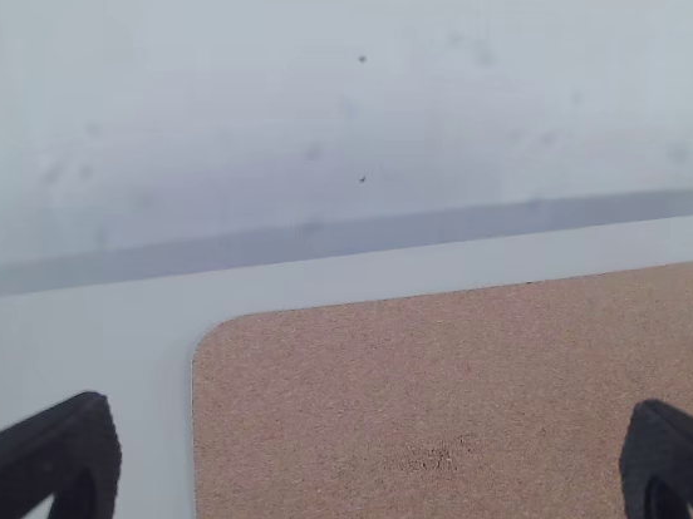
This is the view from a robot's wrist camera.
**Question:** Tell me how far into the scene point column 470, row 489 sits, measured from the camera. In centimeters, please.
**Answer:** Close to 33.7cm.

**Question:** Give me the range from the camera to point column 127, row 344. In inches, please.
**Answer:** That's 16.4in.

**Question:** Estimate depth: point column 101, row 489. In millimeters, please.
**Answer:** Roughly 89mm from the viewpoint.

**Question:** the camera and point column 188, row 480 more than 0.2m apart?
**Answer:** Yes.

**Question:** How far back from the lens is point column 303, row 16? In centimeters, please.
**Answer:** Around 59.4cm.

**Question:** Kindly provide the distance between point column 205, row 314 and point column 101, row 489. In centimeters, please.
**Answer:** Straight line: 35.0cm.

